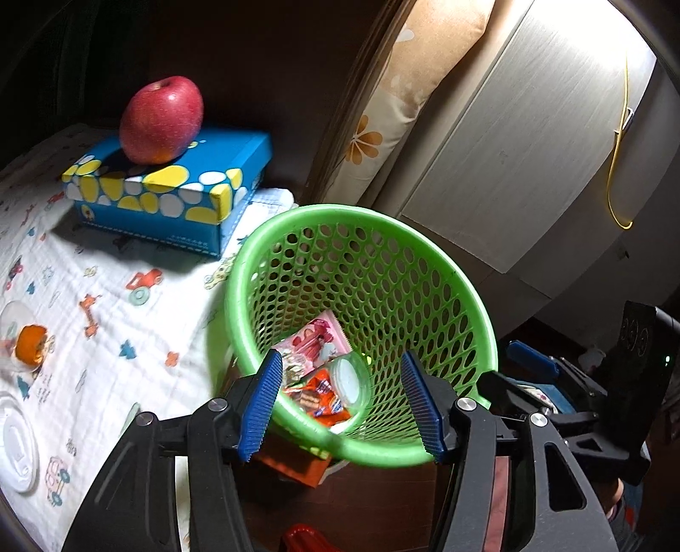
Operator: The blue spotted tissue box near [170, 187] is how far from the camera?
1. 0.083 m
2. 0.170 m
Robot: 2.
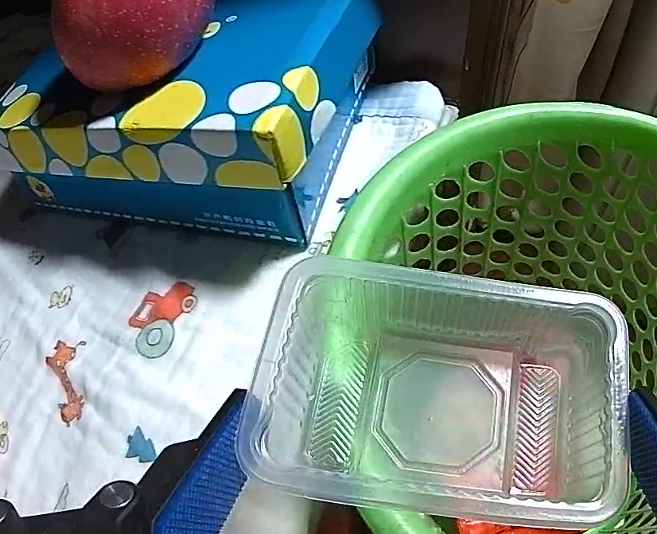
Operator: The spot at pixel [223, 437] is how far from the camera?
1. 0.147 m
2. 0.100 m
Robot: 2.
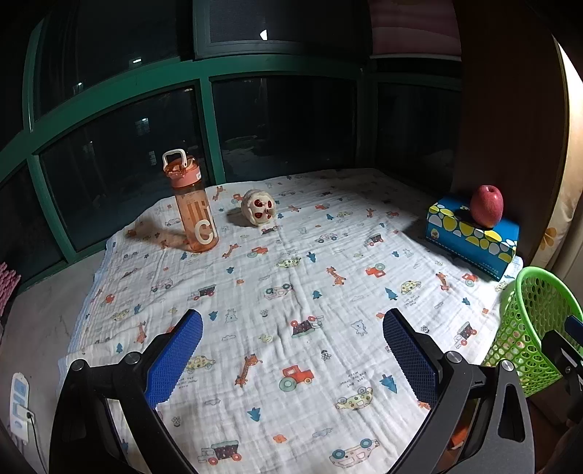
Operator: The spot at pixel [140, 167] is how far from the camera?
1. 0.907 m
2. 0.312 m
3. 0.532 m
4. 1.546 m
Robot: 3.
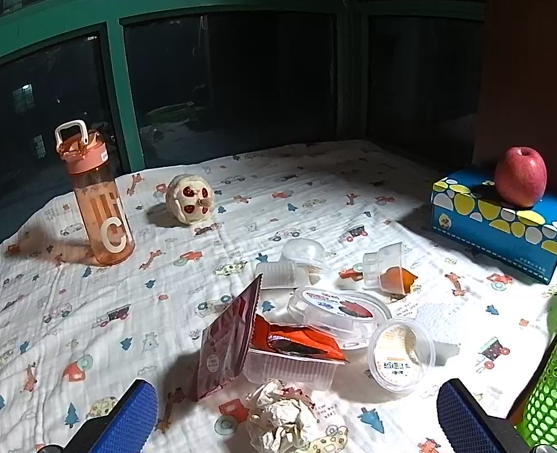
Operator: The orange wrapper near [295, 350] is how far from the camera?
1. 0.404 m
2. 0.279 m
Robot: 2.
